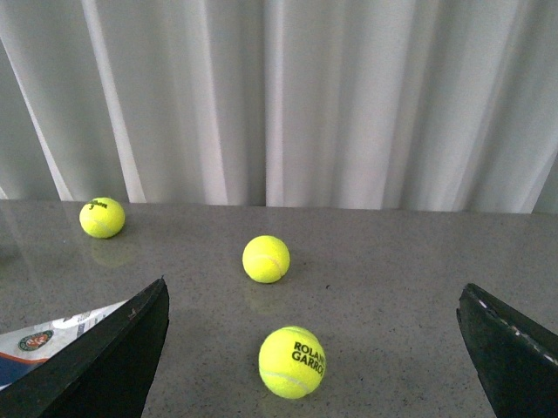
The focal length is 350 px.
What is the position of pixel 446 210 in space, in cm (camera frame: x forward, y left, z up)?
(70.0, -33.9, 0.6)

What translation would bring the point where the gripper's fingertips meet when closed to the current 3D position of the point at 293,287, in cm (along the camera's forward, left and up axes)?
(39.3, -1.2, -8.3)

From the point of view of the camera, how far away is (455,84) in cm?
57.9

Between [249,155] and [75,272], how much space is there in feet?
1.17

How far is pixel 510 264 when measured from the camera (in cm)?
55.3

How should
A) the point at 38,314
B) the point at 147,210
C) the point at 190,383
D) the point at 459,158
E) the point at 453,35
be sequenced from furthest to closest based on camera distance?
1. the point at 147,210
2. the point at 459,158
3. the point at 453,35
4. the point at 38,314
5. the point at 190,383

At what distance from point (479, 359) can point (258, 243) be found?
0.40 meters

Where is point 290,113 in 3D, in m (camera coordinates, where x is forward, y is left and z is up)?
(0.597, -0.020, 0.172)

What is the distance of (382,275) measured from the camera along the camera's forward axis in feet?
1.71

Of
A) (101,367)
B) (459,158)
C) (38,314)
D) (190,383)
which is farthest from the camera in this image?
(459,158)

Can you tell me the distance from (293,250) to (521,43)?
496 millimetres

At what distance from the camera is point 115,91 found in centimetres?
56.7

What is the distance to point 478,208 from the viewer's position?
28.79 inches

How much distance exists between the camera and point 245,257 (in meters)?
0.48

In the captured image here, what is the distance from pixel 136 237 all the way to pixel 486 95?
63.6cm

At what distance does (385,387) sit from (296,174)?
409 millimetres

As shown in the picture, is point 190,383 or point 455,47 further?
point 455,47

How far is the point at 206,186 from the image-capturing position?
0.70 m

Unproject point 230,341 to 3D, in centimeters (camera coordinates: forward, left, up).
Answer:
(41.0, 5.8, -15.2)

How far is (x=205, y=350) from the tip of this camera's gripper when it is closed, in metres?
0.34

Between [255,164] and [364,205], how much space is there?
0.23 meters

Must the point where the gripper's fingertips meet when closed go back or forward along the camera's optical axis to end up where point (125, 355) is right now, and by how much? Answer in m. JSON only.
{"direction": "back", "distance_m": 0.023}

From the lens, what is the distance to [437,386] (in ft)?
1.20

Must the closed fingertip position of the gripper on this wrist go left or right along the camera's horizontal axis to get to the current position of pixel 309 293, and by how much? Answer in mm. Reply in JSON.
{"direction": "right", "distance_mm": 33}

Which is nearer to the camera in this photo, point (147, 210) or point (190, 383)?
point (190, 383)

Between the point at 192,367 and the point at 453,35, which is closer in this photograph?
the point at 192,367

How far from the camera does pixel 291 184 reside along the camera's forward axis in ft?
2.23
